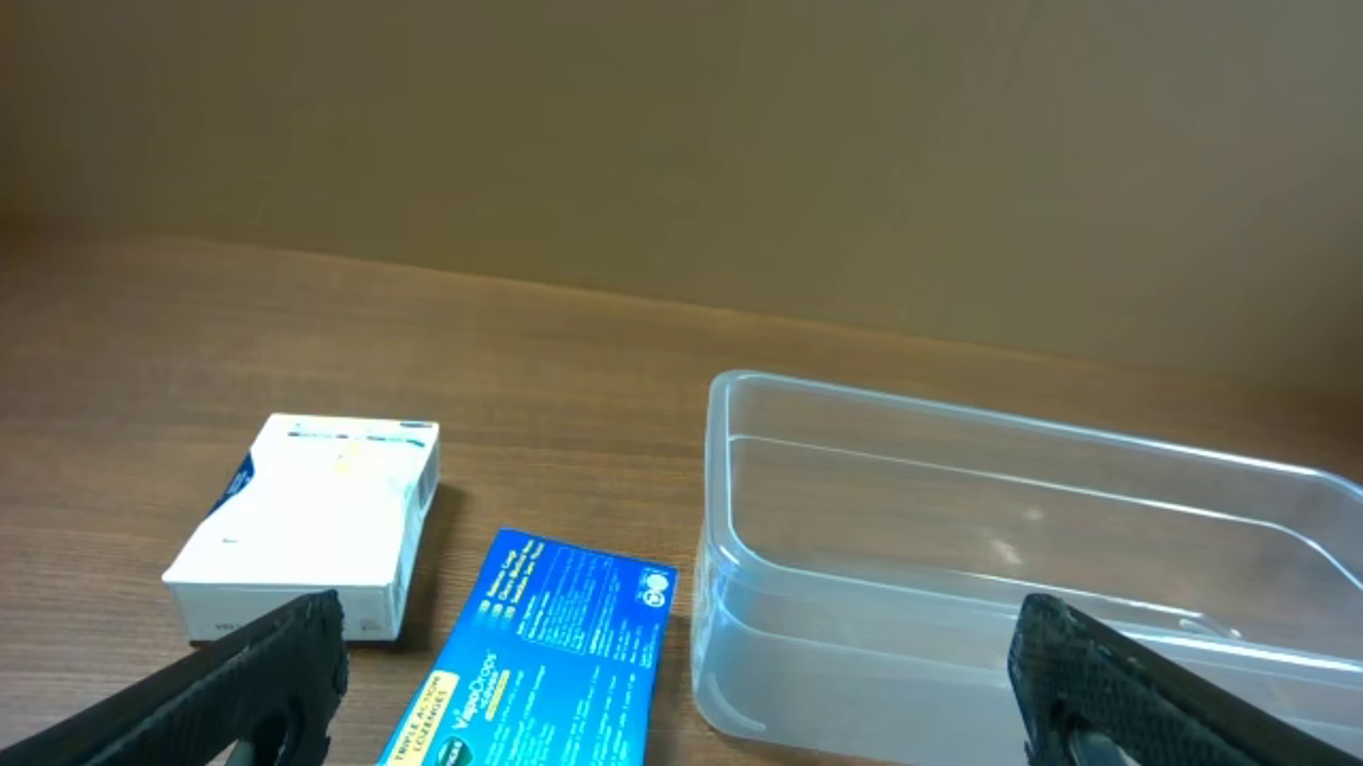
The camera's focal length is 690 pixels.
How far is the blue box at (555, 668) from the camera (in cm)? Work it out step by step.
Actual size ≈ 7.6 cm
Endpoints: (443, 646), (652, 688)
Size in the image = √((652 - 443)² + (688 - 646)²) = 213 px
Depth = focal length × actual size / size in the image = 690 × 7.6 / 213 = 24.6 cm
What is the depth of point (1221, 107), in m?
0.542
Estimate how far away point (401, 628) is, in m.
0.284
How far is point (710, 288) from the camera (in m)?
0.615
